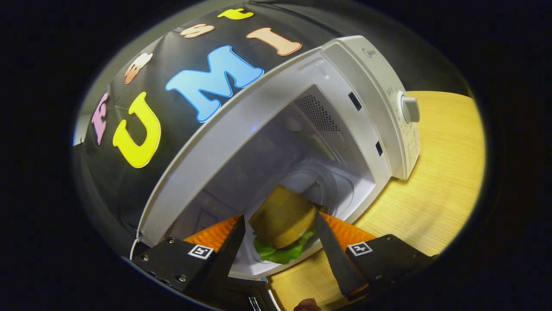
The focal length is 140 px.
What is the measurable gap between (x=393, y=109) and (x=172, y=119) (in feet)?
2.100

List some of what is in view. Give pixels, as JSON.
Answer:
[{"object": "round knob", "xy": [410, 109]}, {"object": "light wooden table", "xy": [443, 172]}, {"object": "open microwave", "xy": [371, 86]}, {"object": "glass turntable", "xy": [321, 183]}, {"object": "burger", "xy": [282, 223]}]

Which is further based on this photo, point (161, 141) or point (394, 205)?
point (161, 141)

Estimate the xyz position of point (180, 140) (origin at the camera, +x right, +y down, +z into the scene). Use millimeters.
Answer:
(-381, -93, 441)

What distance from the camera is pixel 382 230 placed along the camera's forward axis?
139 mm

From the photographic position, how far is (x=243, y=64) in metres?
0.439

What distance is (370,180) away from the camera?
187 mm

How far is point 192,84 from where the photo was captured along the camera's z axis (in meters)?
0.403

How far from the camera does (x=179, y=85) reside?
0.384 m

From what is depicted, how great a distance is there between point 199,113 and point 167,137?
17.3 cm

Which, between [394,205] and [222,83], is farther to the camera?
[222,83]

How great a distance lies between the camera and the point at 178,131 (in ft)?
1.418

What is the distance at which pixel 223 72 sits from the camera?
427 mm

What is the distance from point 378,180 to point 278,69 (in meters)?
0.212

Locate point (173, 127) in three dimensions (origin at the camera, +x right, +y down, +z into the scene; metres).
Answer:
(-0.413, -0.150, 0.422)

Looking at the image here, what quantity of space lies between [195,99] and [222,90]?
116 mm

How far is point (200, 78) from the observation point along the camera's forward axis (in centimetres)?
40.5
